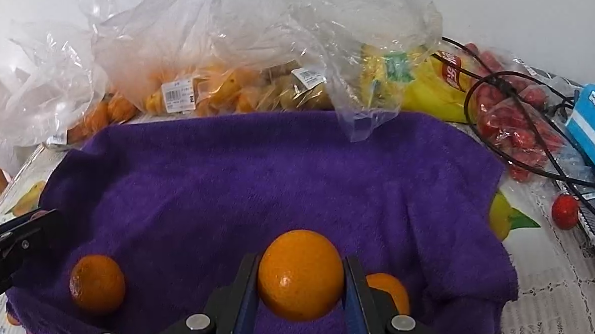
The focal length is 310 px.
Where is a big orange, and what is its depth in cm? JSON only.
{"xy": [301, 278], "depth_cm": 9.8}
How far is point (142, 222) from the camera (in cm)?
23.0
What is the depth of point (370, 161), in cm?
24.6
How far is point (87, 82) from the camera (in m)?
0.24
